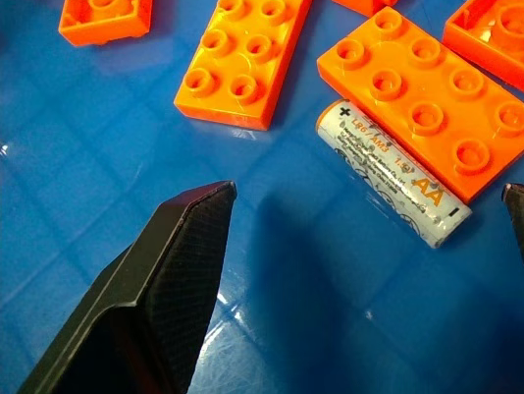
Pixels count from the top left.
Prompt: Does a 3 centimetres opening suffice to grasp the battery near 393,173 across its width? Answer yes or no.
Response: Yes

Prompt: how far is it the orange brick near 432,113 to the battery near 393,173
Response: 2.2 centimetres

